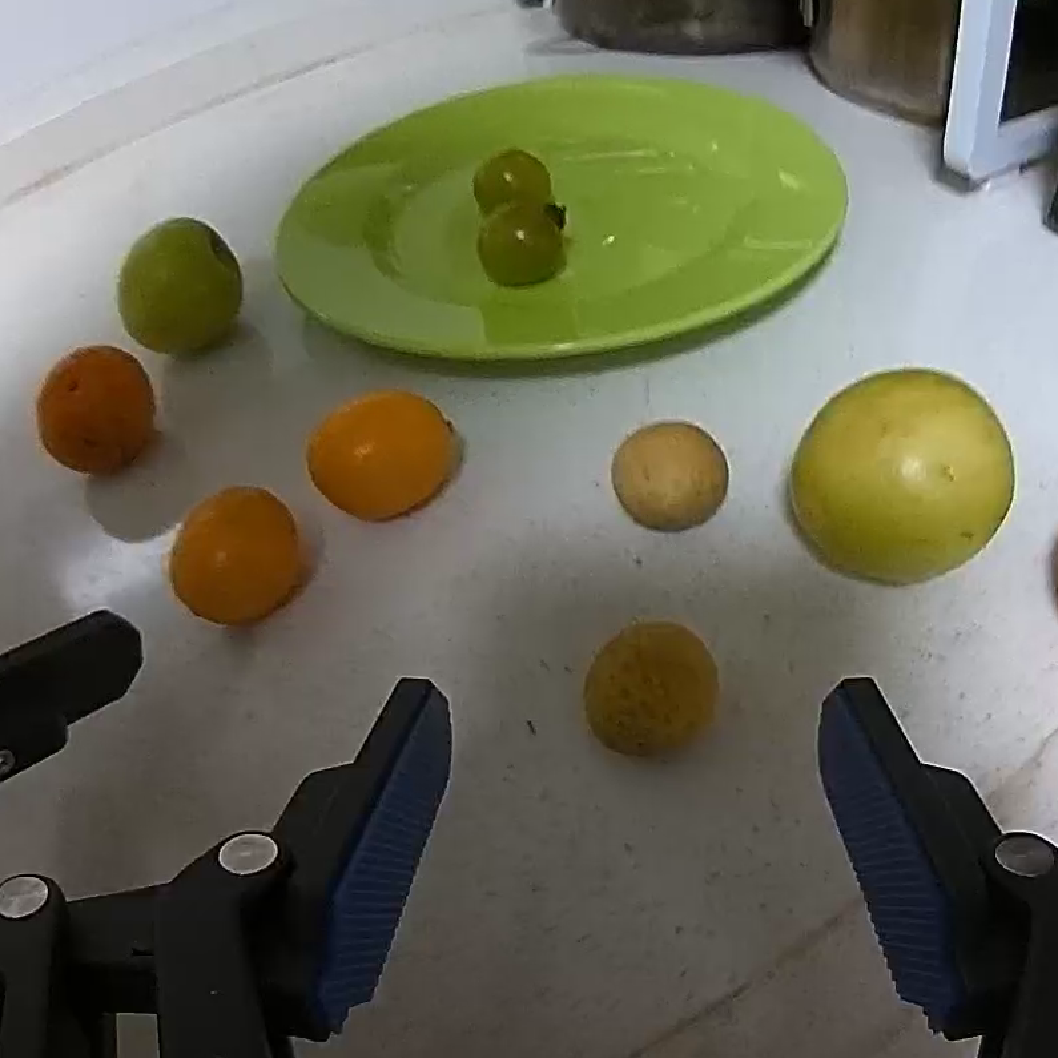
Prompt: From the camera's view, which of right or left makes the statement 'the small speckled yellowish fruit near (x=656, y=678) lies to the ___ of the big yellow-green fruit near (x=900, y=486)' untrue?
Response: Right.

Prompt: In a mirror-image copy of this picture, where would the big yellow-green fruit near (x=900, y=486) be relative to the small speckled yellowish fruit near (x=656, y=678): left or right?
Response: Left.

